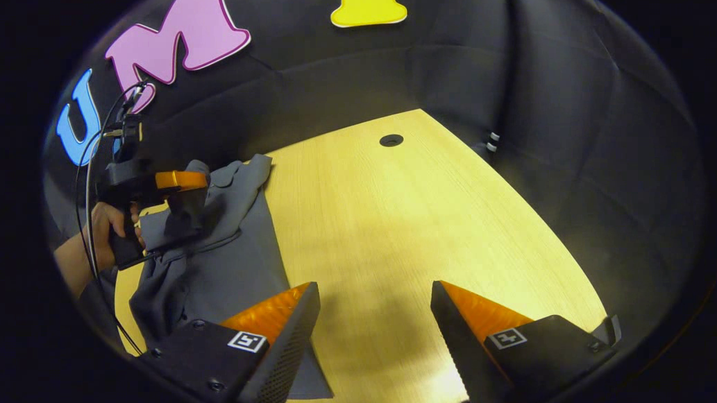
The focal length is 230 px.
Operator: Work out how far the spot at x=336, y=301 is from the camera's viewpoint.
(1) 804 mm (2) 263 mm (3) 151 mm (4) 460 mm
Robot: (2)
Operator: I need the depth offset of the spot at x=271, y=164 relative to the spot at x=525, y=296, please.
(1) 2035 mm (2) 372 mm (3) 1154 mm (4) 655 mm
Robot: (2)
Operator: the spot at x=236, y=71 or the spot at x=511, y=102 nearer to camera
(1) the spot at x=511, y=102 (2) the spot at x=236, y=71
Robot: (2)
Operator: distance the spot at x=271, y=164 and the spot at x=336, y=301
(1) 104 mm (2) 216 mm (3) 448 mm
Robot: (3)
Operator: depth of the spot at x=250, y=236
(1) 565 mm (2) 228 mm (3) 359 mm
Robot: (3)
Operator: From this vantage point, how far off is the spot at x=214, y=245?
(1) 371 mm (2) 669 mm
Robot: (1)
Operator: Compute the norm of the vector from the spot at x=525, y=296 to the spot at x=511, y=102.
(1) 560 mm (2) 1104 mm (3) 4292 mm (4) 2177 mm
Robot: (1)
